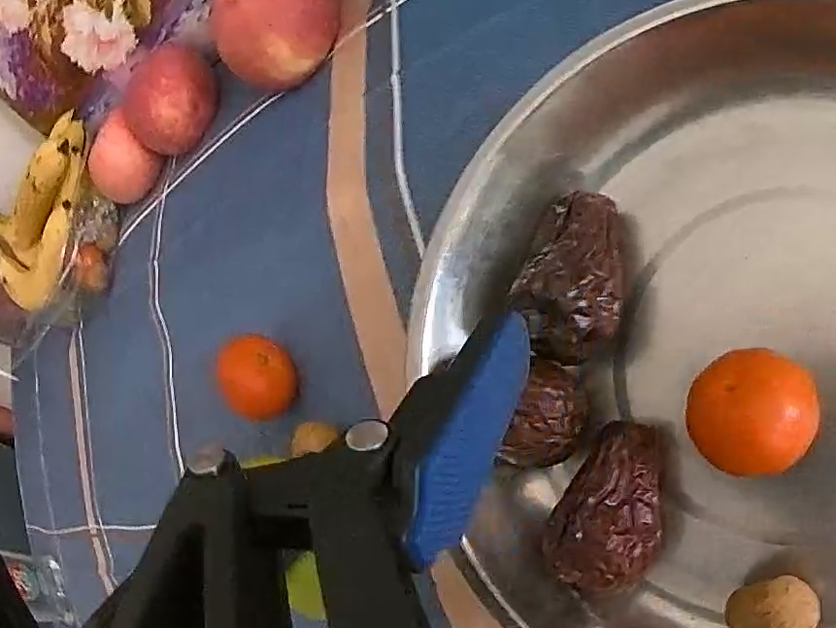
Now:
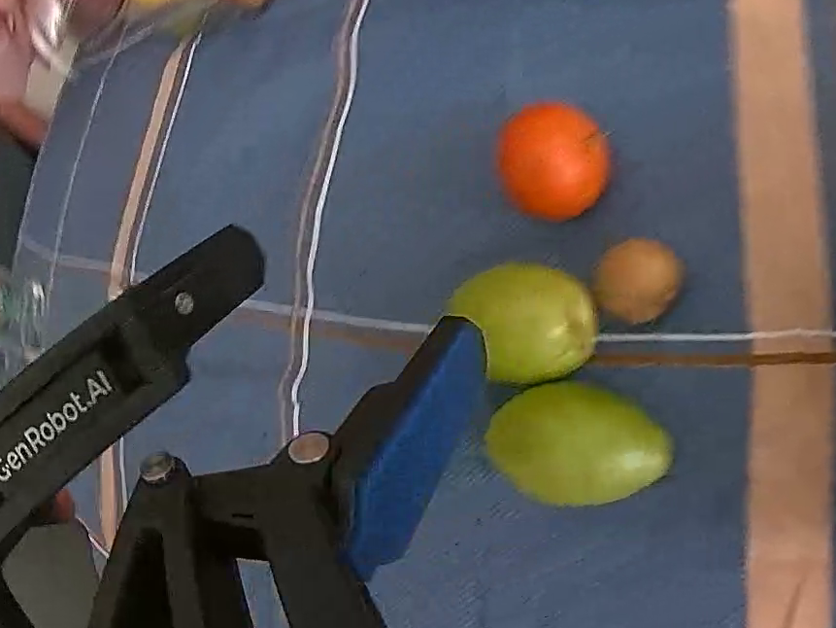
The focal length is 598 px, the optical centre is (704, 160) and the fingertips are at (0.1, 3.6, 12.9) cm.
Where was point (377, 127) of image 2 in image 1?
[186, 372]
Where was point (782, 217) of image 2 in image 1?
[390, 375]
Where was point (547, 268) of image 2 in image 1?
[263, 457]
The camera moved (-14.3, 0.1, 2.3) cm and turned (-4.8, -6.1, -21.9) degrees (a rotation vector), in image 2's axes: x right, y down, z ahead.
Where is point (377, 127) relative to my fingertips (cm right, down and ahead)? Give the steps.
In image 1: (186, 372)
Lens distortion: too large to triangulate
Estimated depth: about 23.8 cm
Right of the camera: about -14.6 cm
Down from the camera: about -1.4 cm
Offset = (right, down, depth) - fingertips = (-14.6, -1.4, 23.8) - (0.1, 3.6, 12.9) = (-14.7, -5.0, 10.9) cm
Between the fingers? no
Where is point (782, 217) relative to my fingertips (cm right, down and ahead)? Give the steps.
In image 1: (390, 375)
Lens distortion: too large to triangulate
Estimated depth: about 19.0 cm
Right of the camera = (x - centre x) * depth / focal length = (782 - 704) * 19.0 / 598 = 2.5 cm
Down from the camera = (y - centre y) * depth / focal length = (217 - 160) * 19.0 / 598 = 1.8 cm
Offset = (right, down, depth) - fingertips = (2.5, 1.8, 19.0) - (0.1, 3.6, 12.9) = (2.4, -1.8, 6.1) cm
Between the fingers? no
